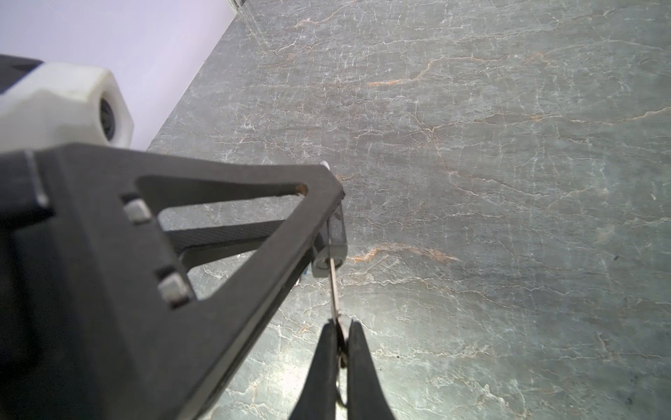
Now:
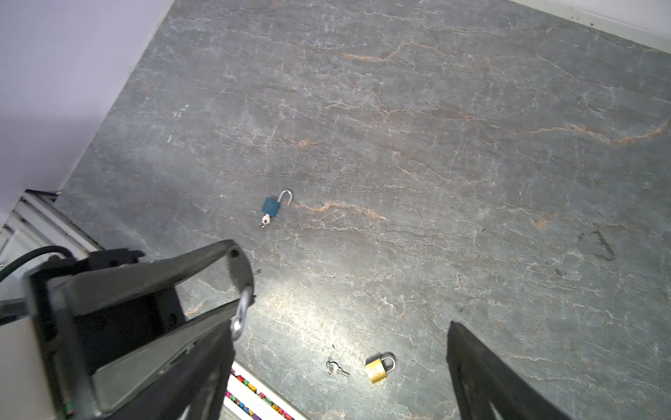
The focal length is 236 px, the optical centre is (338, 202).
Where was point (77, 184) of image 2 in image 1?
hidden
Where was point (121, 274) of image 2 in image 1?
moved
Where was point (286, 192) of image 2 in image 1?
hidden
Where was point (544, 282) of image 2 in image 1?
out of view
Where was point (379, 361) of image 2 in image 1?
out of view
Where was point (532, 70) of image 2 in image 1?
[603, 54]
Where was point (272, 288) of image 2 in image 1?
hidden
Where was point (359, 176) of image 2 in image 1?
[409, 208]
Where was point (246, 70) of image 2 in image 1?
[265, 117]
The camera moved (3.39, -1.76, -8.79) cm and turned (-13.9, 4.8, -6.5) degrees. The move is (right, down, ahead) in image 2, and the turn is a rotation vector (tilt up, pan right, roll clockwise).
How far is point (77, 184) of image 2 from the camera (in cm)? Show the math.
In image 1: hidden, so can't triangulate
Depth by eye ≈ 47.7 cm
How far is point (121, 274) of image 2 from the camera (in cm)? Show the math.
In image 1: it moved, so can't triangulate
Depth by eye ≈ 13.3 cm
